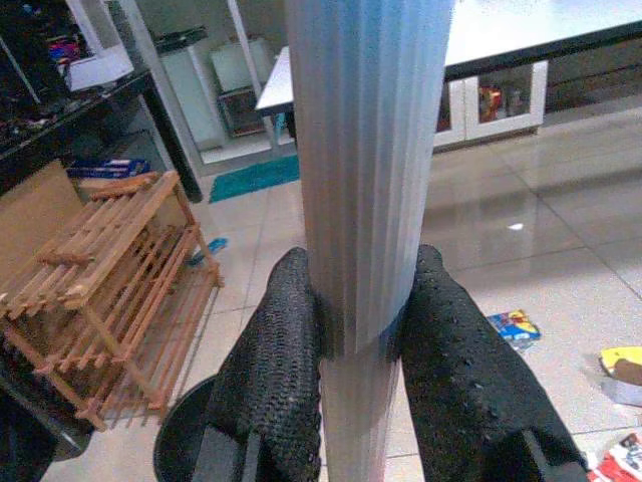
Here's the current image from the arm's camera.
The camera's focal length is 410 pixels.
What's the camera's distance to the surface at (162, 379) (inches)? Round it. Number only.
44

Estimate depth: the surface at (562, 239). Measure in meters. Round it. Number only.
1.29

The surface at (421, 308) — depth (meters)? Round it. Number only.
0.07

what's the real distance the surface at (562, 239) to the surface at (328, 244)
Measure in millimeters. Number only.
1429

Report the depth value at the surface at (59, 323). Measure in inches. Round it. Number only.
41

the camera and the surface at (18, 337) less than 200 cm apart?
yes

